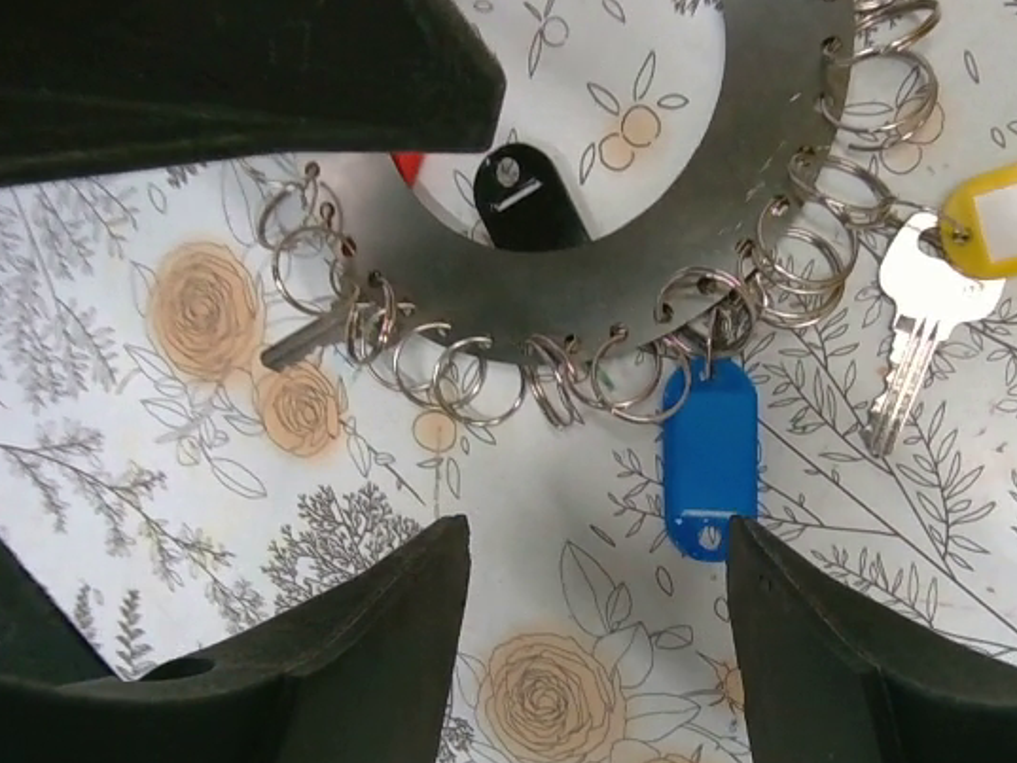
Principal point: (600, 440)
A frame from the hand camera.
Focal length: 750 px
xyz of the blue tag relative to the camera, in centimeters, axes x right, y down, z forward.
(2.5, 0.1, 17.1)
